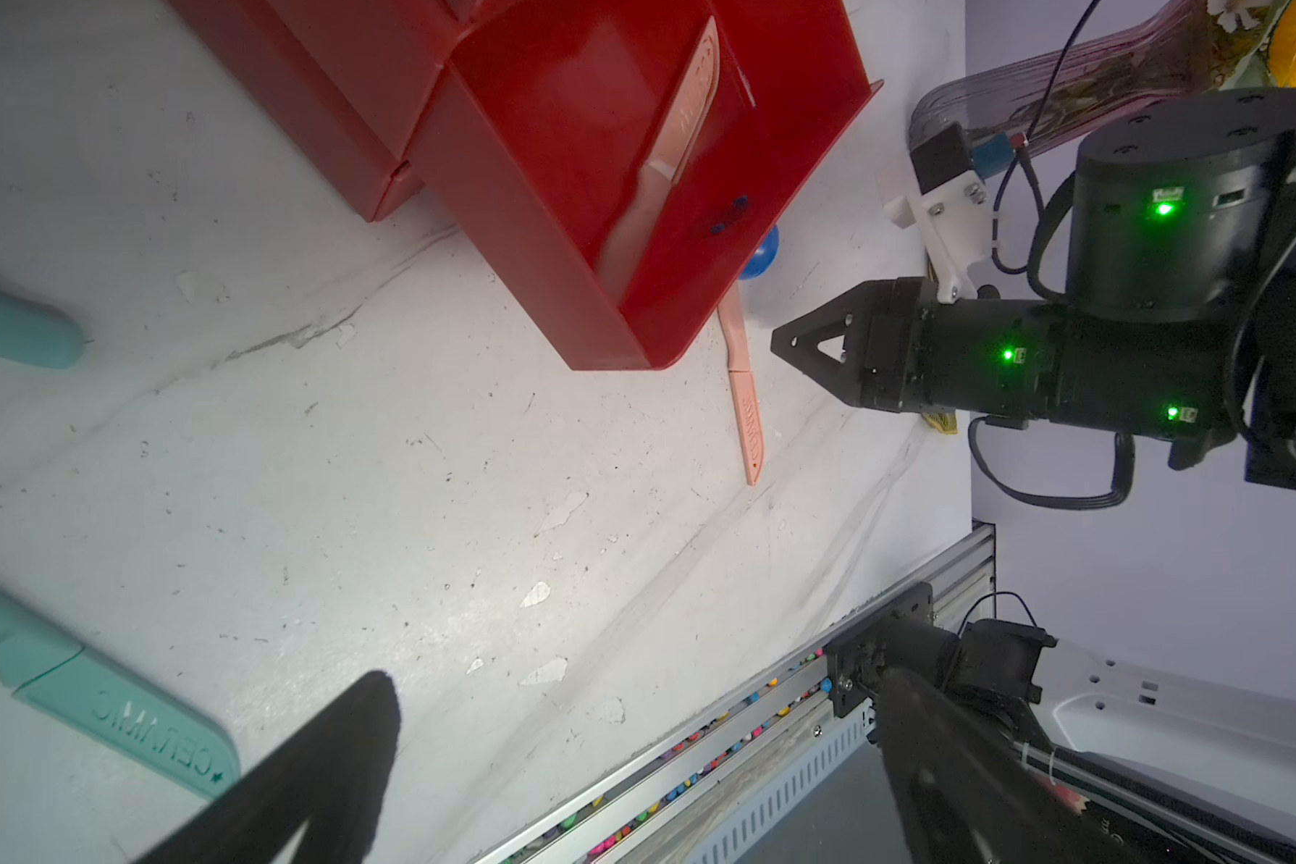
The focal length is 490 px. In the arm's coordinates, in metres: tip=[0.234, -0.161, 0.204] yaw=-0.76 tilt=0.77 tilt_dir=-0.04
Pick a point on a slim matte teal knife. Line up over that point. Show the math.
Slim matte teal knife: at (116, 705)
Spot straight below the gripper: (423, 532)
Error right in the image ≈ -0.107 m
Error up in the image ≈ -0.048 m
Image right, in the arm's axes = (cos(yaw), sin(yaw)) = (cos(-0.76), sin(-0.76)) = (0.725, -0.689)
Image up, in the arm's axes = (-sin(yaw), cos(yaw)) = (0.689, 0.725)
Move = error right × image right + error up × image up = -0.107 × (0.725, -0.689) + (-0.048) × (0.689, 0.725) = (-0.111, 0.039) m
Goal = tip + move = (0.234, -0.161) + (-0.111, 0.039) = (0.123, -0.122) m
Length of the move = √((-0.111)² + 0.039²) = 0.118 m
Lined up already (within 0.02 m)? 0.118 ≥ 0.02, so no
